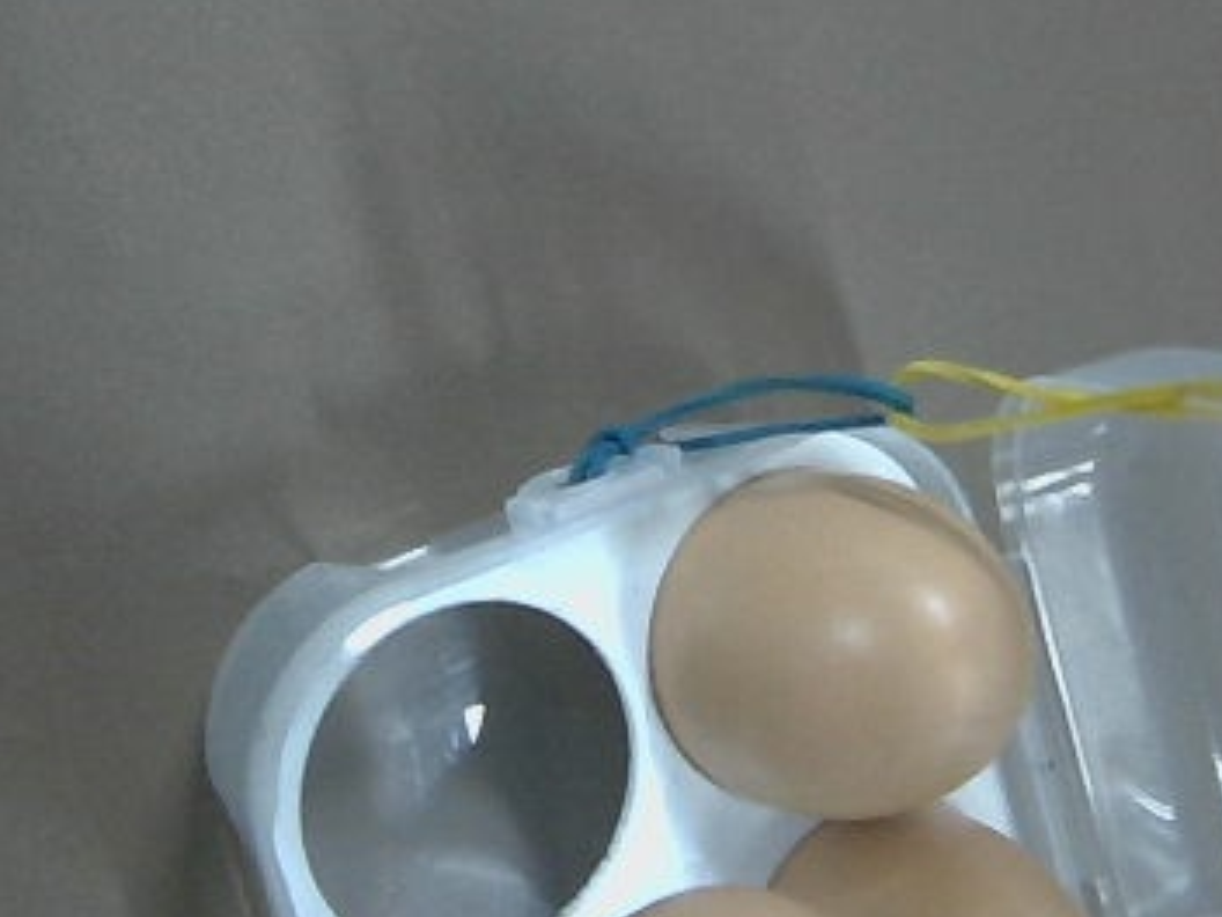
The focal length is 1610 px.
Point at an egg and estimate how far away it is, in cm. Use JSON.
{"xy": [845, 630], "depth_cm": 18.6}
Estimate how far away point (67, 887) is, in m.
0.20
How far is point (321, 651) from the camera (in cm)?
18.2
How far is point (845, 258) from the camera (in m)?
0.26
